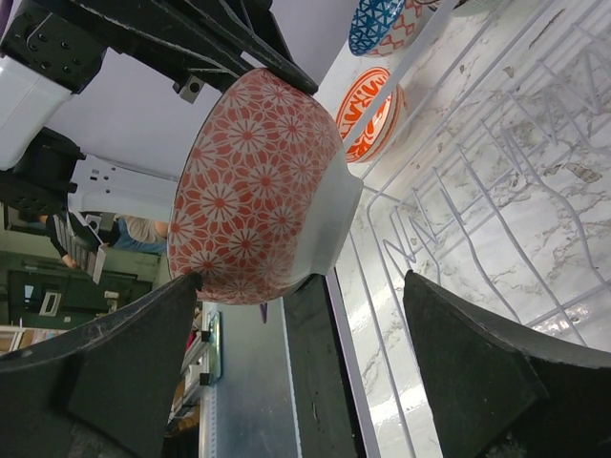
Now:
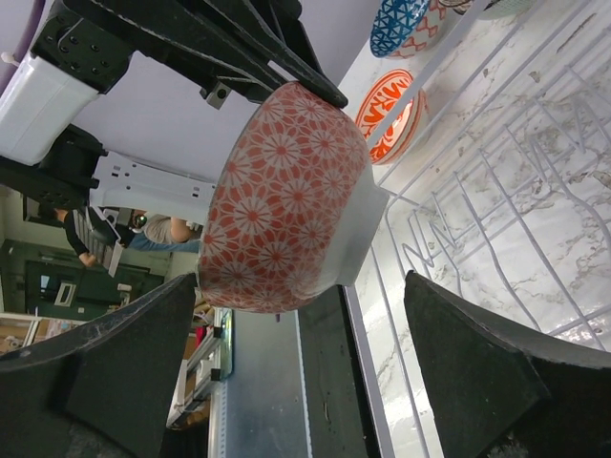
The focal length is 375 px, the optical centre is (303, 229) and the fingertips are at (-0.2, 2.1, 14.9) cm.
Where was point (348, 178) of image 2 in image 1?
[318, 163]
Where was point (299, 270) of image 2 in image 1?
[270, 257]
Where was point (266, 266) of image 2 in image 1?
[236, 254]
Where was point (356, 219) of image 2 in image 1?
[328, 205]
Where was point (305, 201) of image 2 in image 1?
[274, 187]
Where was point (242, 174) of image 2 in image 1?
[208, 160]
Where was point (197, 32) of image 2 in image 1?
[162, 21]
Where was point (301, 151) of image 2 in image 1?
[267, 136]
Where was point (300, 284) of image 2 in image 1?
[273, 273]
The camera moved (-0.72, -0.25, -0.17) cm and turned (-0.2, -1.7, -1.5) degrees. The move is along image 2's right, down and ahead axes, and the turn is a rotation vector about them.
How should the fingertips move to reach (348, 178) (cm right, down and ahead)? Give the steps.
In image 1: (318, 163)
Lens distortion: small
Without the rotation = (318, 163) rotated by (0.2, 1.7, 1.5) degrees = (331, 162)
Parallax in x = 331 − 348 = -17 px
Pixels from centre = 331 − 303 = 28 px
Depth = (focal length × move right − pixels from centre × move ahead) ÷ parallax = (375 × (-0.72) − 28 × (-0.17)) ÷ (-17) = (-270 − (-4.76)) ÷ (-17) = -265.24 ÷ (-17) = 15.6 cm
Right of the camera = (x − centre x) × depth ÷ focal length = (348 − 303) × 15.6 ÷ 375 = 1.9 cm
Down from the camera = (y − centre y) × depth ÷ focal length = (178 − 229) × 15.6 ÷ 375 = -2.1 cm
Offset = (right, down, depth) − fingertips = (1.9, -2.1, 15.6) − (-0.2, 2.1, 14.9) = (2.1, -4.2, 0.7) cm
Would closing now pinch that exact spot? no
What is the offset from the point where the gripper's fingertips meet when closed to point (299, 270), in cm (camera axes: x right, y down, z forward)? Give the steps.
In image 1: (270, 257)
Lens distortion: small
Without the rotation = (270, 257) rotated by (0.2, 1.7, 1.5) degrees = (280, 255)
Parallax in x = 280 − 299 = -19 px
Pixels from centre = 280 − 303 = -23 px
Depth = (focal length × move right − pixels from centre × move ahead) ÷ parallax = (375 × (-0.72) − (-23) × (-0.17)) ÷ (-19) = (-270 − 3.91) ÷ (-19) = -273.91 ÷ (-19) = 14.4 cm
Right of the camera = (x − centre x) × depth ÷ focal length = (299 − 303) × 14.4 ÷ 375 = -0.2 cm
Down from the camera = (y − centre y) × depth ÷ focal length = (270 − 229) × 14.4 ÷ 375 = 1.6 cm
Offset = (right, down, depth) − fingertips = (-0.2, 1.6, 14.4) − (-0.2, 2.1, 14.9) = (0.0, -0.5, -0.5) cm
Would closing now pinch that exact spot? yes
